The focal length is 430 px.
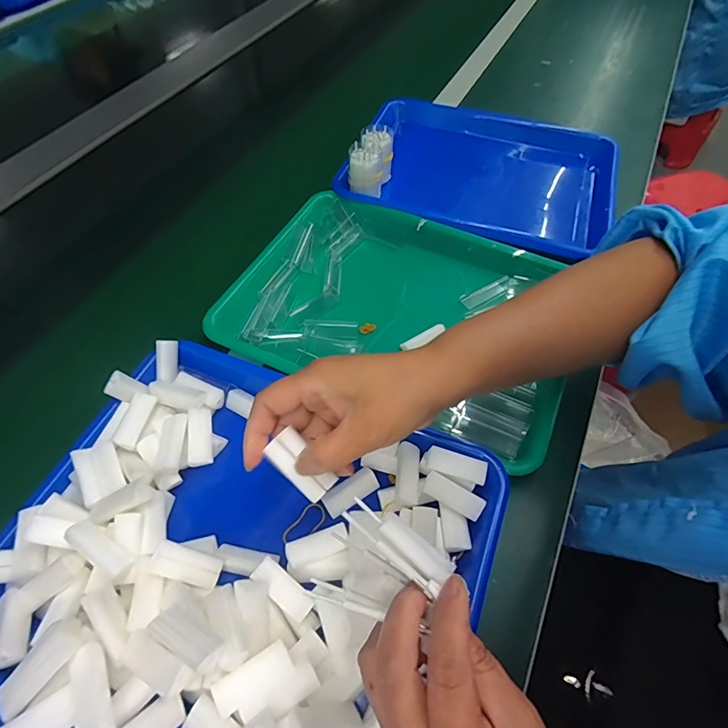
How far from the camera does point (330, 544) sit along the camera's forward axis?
313mm

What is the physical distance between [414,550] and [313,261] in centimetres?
35.9

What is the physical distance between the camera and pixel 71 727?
9.22 inches

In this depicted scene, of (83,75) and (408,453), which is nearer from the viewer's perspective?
(408,453)

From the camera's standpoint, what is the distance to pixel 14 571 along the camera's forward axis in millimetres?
294

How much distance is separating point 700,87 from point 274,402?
2060 millimetres

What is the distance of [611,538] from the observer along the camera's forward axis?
0.886ft

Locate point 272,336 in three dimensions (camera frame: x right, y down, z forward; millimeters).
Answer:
(-90, -28, 424)

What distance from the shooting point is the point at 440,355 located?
25.7 cm

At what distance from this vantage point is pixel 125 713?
0.243 m

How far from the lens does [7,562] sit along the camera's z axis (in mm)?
296

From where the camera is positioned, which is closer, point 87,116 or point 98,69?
point 98,69

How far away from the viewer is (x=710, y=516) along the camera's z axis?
21.6cm

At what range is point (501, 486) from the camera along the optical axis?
0.331m

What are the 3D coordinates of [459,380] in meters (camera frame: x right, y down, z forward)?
(0.056, 0.010, 0.253)

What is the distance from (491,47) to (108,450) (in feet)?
4.445

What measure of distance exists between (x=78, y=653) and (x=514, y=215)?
0.600m

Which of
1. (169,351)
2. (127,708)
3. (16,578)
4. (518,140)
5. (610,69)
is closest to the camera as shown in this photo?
(127,708)

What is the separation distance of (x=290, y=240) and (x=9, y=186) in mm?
1617

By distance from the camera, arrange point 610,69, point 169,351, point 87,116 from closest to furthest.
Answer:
point 169,351 → point 610,69 → point 87,116

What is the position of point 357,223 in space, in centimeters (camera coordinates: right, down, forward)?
(-0.8, -16.6, 50.8)

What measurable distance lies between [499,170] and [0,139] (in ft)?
6.033

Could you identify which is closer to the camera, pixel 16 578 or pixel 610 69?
pixel 16 578
